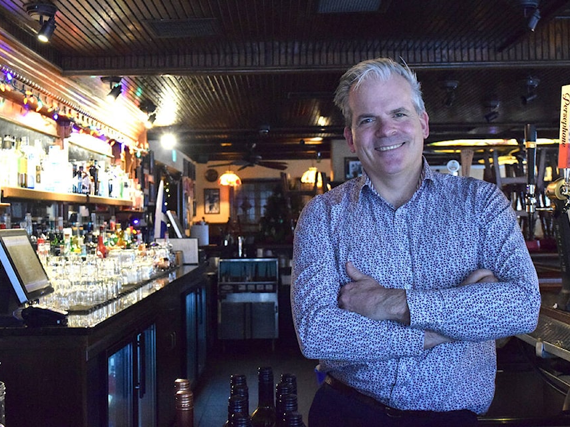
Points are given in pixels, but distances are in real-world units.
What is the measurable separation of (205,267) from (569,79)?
478cm

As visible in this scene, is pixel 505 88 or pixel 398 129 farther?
pixel 505 88

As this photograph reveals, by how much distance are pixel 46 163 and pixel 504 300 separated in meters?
3.79

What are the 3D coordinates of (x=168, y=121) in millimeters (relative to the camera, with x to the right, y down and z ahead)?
(-1714, -1364, 9226)

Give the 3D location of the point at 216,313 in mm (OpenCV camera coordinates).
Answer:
(-915, 1340, 8410)

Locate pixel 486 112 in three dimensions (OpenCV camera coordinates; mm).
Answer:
(2926, -1473, 9176)

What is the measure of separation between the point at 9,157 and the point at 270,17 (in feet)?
6.59

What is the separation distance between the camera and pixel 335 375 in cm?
182

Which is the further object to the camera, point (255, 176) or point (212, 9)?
point (255, 176)

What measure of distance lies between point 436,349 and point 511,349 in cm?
438

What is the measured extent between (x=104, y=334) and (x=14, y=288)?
1.48ft

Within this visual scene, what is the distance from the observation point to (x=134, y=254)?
17.0 feet

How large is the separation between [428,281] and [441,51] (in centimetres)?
403

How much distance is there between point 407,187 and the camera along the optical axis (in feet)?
6.14

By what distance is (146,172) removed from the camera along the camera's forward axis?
8.96 metres

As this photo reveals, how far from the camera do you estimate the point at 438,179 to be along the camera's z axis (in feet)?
6.14

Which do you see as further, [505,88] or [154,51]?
[505,88]

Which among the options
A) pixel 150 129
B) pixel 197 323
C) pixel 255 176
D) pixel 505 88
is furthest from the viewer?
pixel 255 176

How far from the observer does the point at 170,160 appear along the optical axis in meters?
11.9

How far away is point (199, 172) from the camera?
55.9 feet

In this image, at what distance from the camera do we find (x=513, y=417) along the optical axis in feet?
7.63

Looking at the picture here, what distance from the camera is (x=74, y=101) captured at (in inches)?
226

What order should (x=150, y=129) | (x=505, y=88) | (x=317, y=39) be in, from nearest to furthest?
(x=317, y=39) < (x=505, y=88) < (x=150, y=129)
